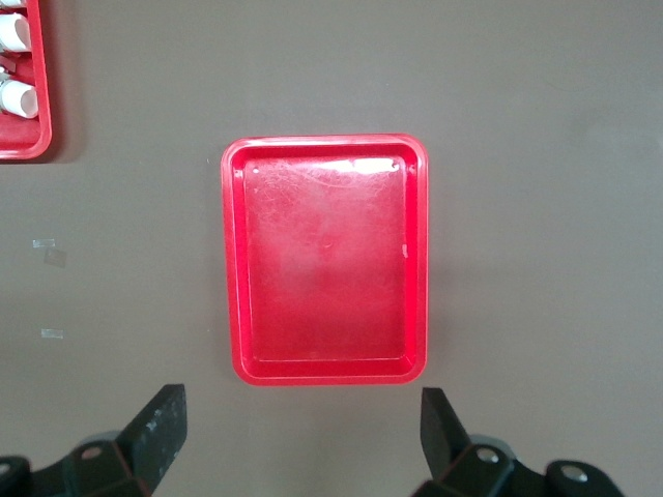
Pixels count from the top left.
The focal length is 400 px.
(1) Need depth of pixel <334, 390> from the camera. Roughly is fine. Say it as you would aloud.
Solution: Five hundred eighty-two millimetres
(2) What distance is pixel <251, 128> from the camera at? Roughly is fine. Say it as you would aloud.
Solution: Five hundred thirty-eight millimetres
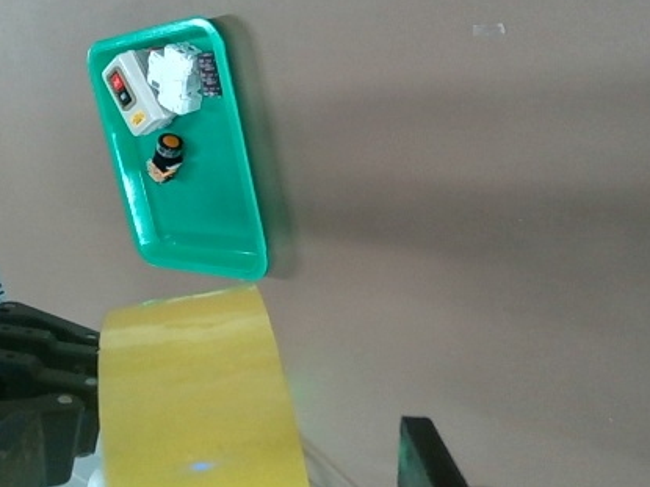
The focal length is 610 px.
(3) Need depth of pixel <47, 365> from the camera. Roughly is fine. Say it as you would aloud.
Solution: Two hundred four millimetres
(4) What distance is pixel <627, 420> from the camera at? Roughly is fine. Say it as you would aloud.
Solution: Six hundred eleven millimetres
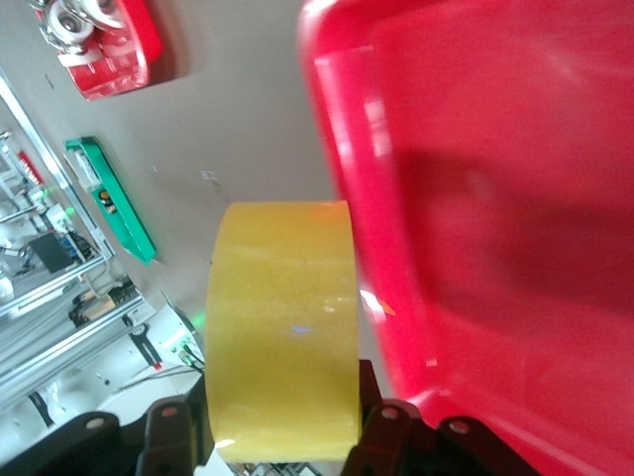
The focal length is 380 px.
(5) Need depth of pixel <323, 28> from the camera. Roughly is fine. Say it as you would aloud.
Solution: One hundred eighty-nine millimetres
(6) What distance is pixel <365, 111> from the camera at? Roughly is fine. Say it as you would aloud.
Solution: Two hundred twenty-one millimetres
